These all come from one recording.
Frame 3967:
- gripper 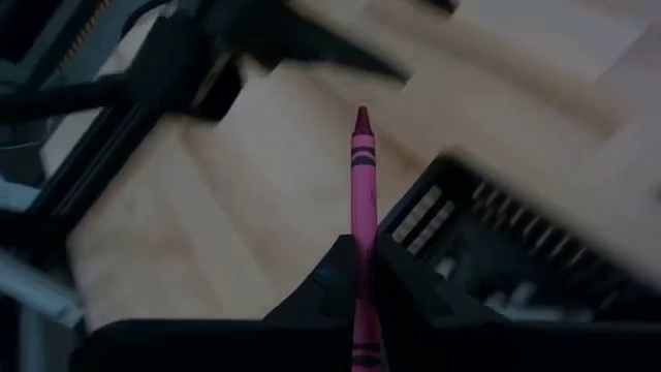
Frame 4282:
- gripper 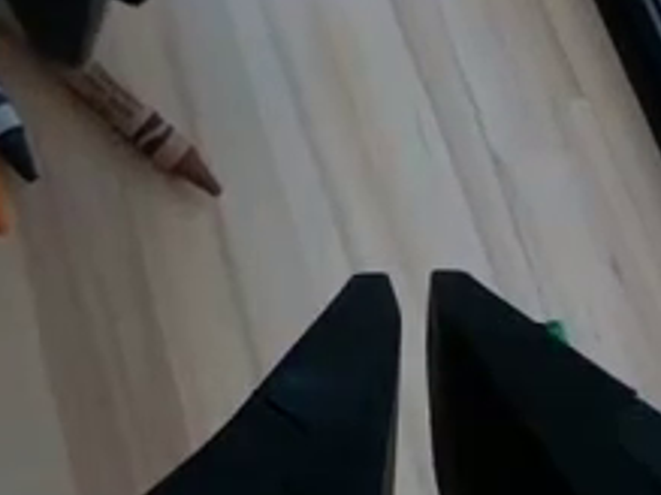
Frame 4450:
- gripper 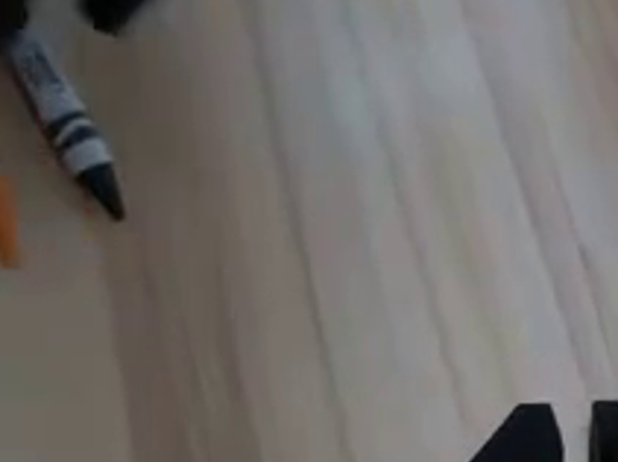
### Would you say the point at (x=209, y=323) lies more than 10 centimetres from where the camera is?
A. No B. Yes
B

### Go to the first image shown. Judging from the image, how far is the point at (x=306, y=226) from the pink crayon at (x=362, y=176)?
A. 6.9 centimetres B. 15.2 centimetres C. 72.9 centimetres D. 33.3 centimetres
B

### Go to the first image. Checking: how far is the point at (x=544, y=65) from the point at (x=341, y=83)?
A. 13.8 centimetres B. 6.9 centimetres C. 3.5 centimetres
A

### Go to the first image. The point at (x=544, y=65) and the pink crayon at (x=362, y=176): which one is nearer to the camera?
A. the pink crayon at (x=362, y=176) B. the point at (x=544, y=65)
A

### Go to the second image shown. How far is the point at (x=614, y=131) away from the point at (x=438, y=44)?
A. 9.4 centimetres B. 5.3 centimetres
A

